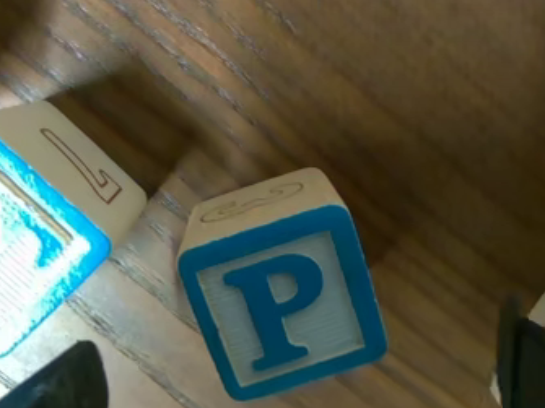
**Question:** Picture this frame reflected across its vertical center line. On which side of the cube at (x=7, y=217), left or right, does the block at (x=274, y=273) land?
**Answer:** left

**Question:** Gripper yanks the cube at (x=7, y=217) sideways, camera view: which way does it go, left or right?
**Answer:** right

